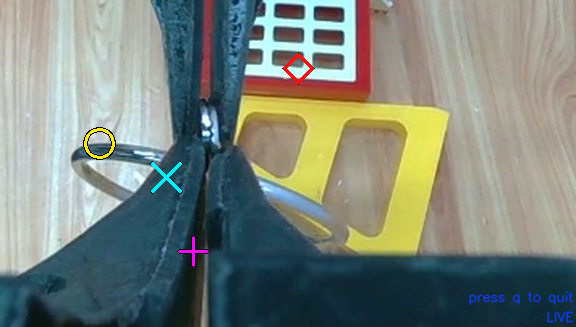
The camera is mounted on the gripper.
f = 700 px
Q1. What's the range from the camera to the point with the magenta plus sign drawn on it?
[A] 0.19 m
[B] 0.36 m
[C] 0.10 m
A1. [C]

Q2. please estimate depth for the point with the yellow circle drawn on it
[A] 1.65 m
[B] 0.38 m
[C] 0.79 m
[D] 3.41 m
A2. [B]

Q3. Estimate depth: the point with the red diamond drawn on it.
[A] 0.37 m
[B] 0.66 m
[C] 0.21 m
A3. [A]

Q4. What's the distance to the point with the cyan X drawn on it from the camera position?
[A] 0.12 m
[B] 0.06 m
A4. [A]

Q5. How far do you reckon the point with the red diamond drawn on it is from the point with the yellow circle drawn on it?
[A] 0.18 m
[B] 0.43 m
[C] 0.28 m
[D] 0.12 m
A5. [D]

